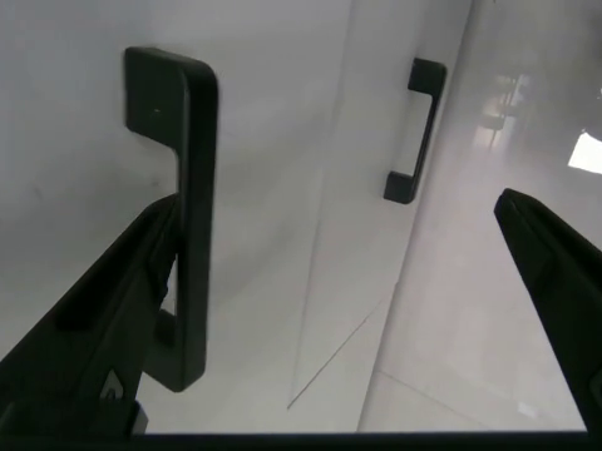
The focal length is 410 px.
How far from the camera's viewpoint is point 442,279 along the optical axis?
52.7cm

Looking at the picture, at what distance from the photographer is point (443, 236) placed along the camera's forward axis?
0.507m

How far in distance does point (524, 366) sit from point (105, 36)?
1.863 feet

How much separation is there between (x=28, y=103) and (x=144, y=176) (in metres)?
0.033

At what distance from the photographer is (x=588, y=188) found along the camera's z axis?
1.371 feet

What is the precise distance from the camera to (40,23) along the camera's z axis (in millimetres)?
83

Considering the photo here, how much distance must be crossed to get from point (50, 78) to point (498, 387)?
1.946 feet

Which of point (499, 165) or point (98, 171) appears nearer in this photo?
point (98, 171)

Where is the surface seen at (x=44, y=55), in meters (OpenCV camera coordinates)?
(-0.052, -0.034, 0.086)

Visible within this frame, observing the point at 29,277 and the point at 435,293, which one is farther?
the point at 435,293

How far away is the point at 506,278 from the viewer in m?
0.487

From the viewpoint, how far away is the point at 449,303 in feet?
1.749

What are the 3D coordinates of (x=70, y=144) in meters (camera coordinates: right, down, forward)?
(-0.052, -0.018, 0.095)

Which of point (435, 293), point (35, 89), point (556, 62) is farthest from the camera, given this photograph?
point (435, 293)

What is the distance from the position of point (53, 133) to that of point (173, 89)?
0.028 meters

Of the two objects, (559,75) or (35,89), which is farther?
(559,75)

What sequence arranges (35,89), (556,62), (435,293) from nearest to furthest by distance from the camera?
(35,89), (556,62), (435,293)

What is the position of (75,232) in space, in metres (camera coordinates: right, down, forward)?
(-0.055, 0.002, 0.102)

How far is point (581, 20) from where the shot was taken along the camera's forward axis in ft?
1.265

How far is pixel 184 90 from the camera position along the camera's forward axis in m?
0.096

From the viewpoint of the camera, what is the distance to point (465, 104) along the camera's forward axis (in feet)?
1.486

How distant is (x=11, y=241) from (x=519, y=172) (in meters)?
0.473

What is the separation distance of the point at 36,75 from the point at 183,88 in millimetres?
29
